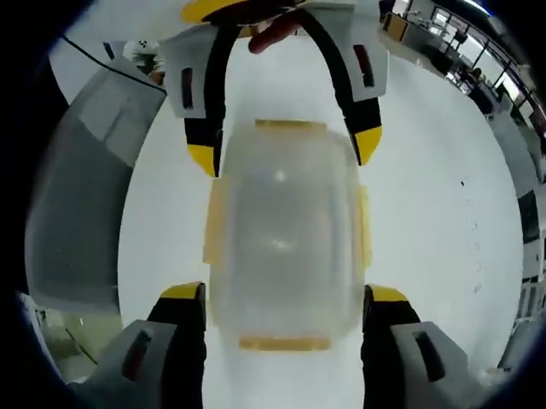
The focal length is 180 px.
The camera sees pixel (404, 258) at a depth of 177 millimetres.
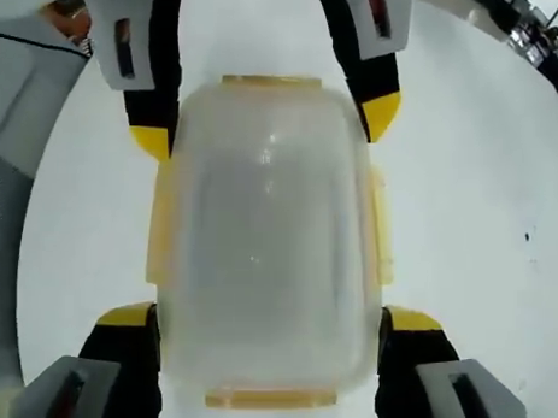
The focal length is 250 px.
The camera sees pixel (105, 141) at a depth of 199 millimetres.
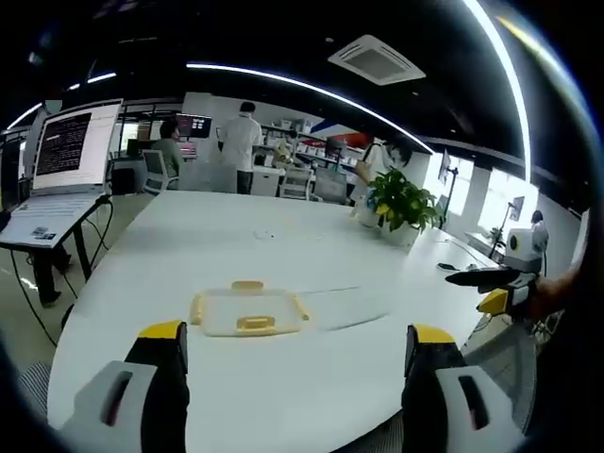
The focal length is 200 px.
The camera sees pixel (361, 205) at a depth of 1085 millimetres.
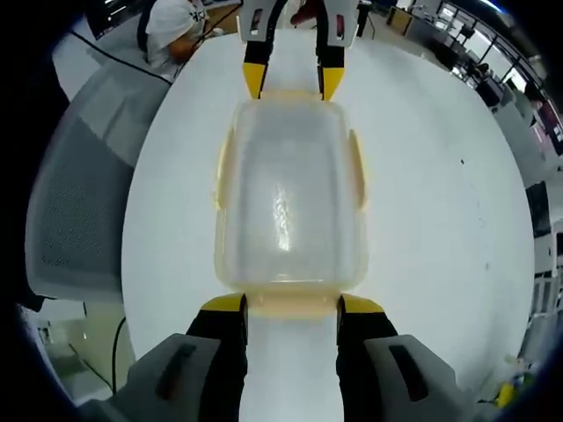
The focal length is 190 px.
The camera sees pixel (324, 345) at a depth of 165 millimetres.
